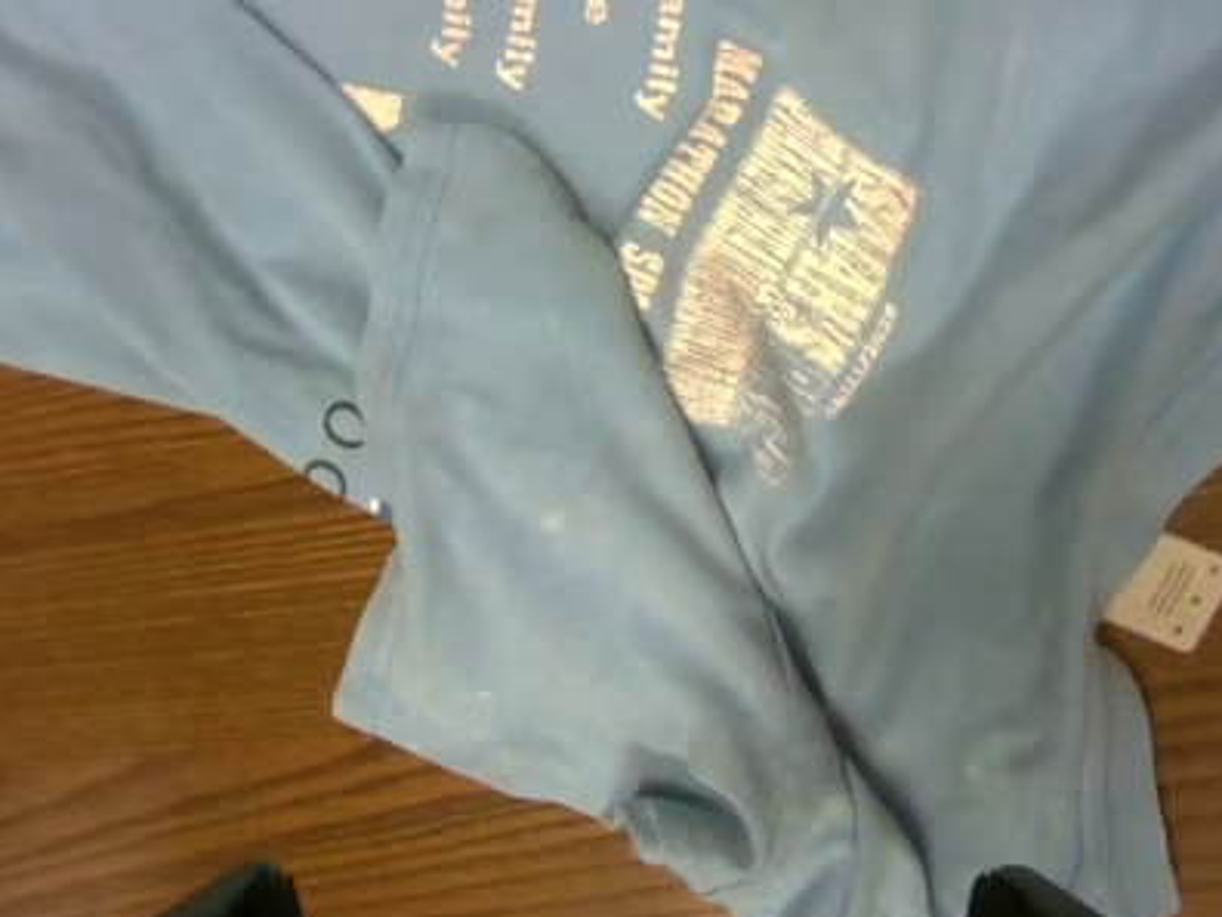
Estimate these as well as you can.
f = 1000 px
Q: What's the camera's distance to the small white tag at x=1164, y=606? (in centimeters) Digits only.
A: 25.6
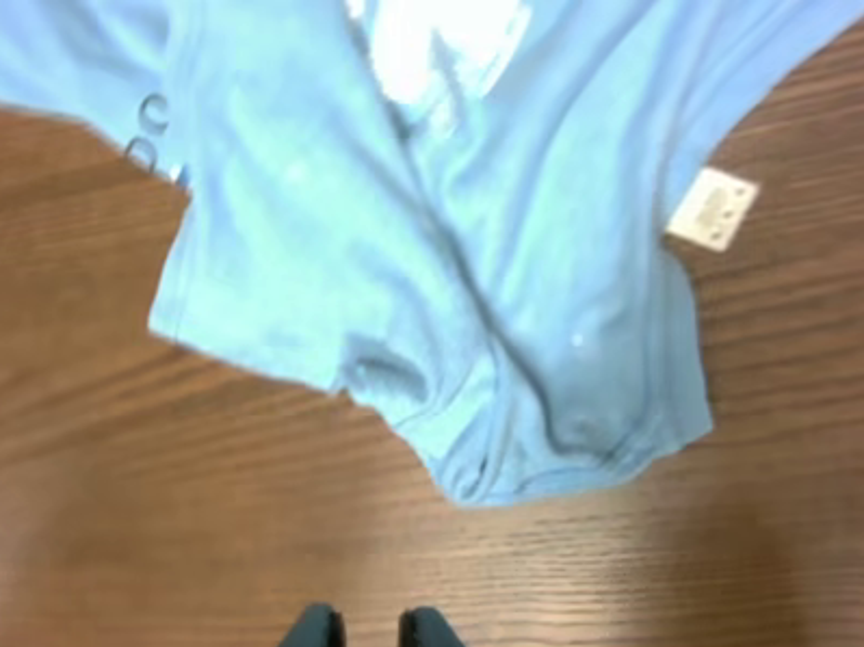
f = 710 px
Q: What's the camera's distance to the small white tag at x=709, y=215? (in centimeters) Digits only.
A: 26.5
